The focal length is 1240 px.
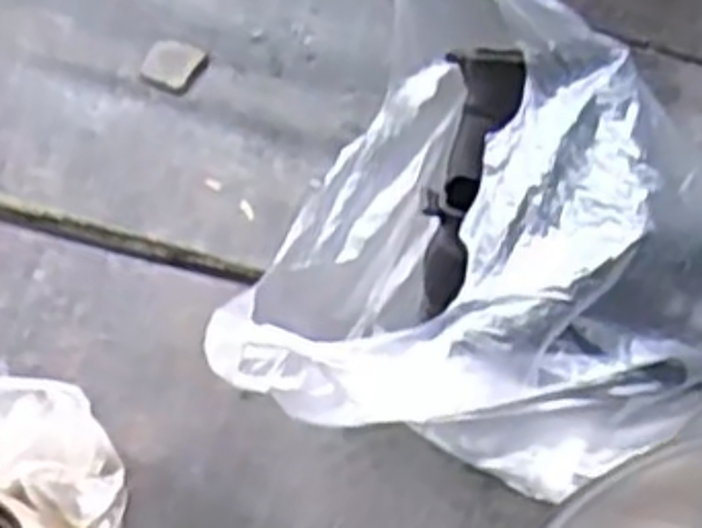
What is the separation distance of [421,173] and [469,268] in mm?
135

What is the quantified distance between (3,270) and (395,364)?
355mm

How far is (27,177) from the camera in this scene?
93.8cm

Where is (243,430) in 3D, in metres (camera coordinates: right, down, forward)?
(-0.070, 0.110, 0.822)

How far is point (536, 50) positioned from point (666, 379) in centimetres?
21.6

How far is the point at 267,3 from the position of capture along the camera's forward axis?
101.8 centimetres

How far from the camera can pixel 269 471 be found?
79.6 cm

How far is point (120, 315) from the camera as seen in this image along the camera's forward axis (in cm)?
88.2

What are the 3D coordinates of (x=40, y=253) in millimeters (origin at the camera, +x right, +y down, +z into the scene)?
(-214, -5, 903)

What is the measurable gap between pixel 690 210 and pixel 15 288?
1.512 feet

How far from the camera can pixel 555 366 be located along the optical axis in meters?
0.713

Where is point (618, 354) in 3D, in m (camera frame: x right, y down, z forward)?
(0.162, 0.054, 0.737)

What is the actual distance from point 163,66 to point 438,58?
0.888ft

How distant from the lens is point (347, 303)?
79.6 cm

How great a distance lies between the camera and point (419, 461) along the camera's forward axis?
2.638 feet

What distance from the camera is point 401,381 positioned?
66.5cm

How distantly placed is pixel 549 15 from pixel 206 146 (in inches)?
11.99

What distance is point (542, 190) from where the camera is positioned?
72.1 centimetres
